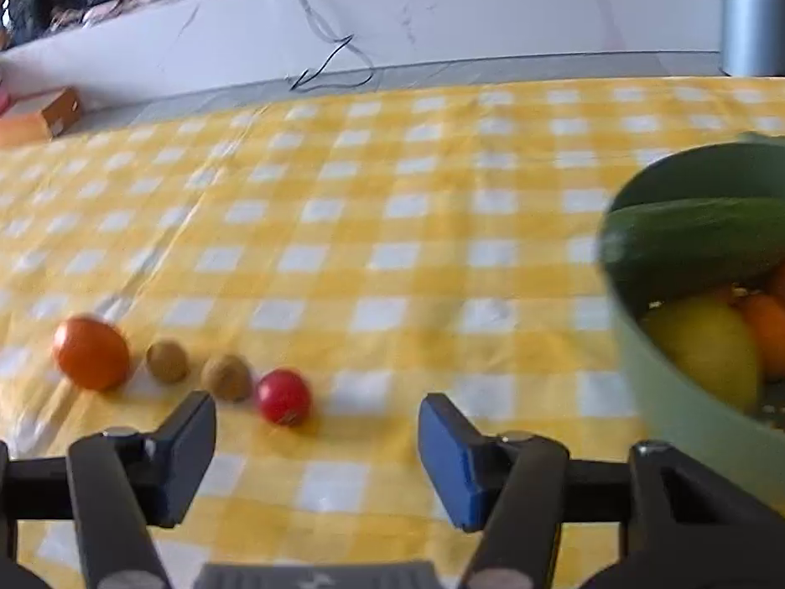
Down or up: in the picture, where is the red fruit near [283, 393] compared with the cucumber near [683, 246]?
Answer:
down
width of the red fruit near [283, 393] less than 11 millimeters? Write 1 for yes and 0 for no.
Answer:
0
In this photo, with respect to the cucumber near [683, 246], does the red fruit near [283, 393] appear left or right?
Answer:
left
